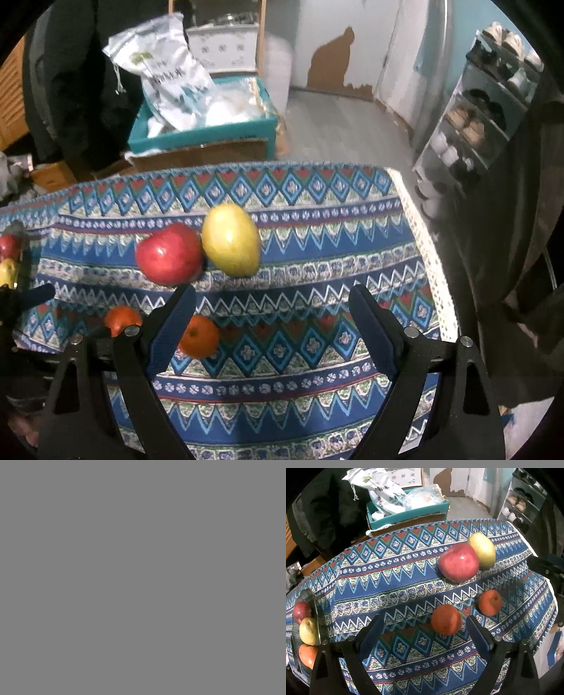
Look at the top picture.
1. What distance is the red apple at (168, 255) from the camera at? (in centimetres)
18.9 cm
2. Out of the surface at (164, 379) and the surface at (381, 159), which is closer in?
the surface at (164, 379)
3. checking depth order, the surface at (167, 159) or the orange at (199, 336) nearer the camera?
the orange at (199, 336)
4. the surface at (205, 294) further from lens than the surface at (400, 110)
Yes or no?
no
